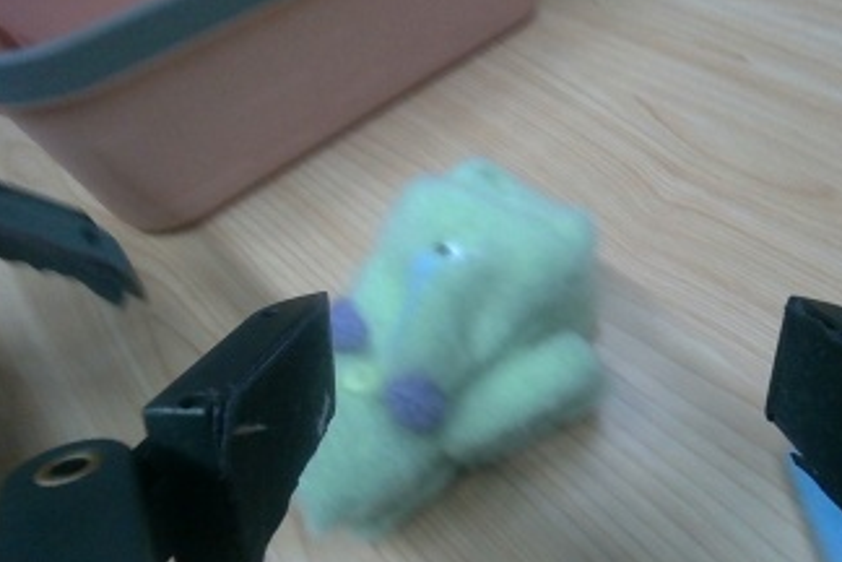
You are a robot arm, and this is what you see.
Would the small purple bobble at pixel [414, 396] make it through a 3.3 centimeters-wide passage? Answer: yes
